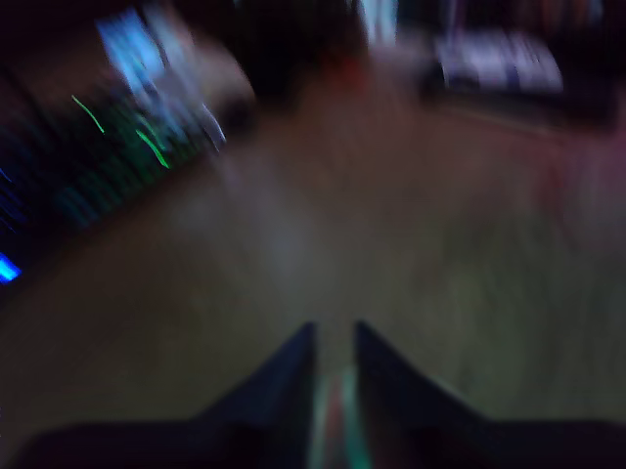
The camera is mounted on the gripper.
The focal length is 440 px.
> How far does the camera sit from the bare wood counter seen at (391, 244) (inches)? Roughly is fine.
Roughly 14 in.
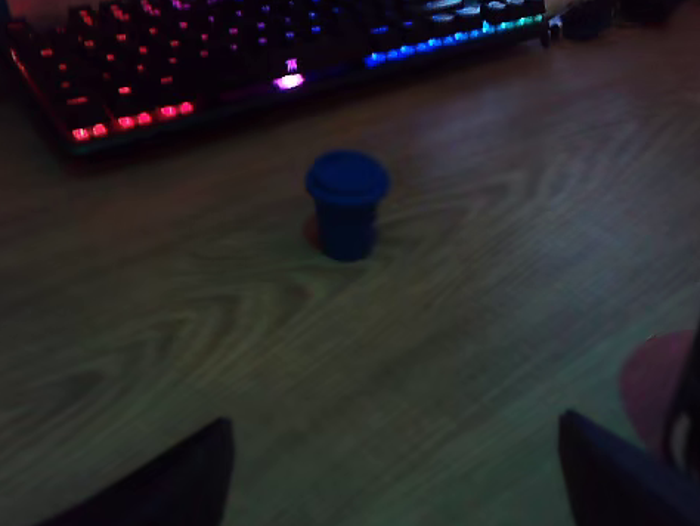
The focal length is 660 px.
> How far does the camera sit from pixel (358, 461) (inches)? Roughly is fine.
Roughly 9 in.
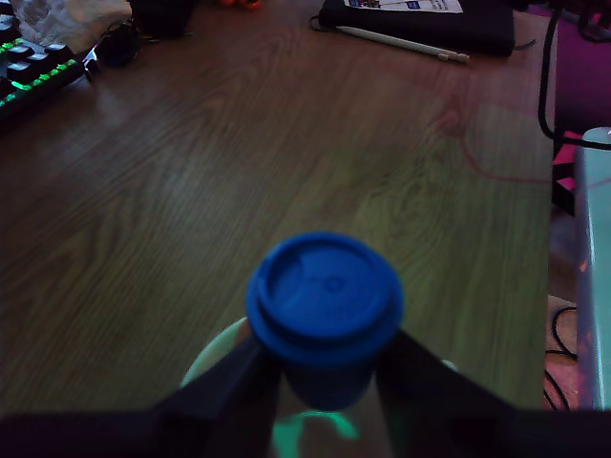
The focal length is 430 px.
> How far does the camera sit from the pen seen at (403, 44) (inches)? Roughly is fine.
Roughly 18 in.
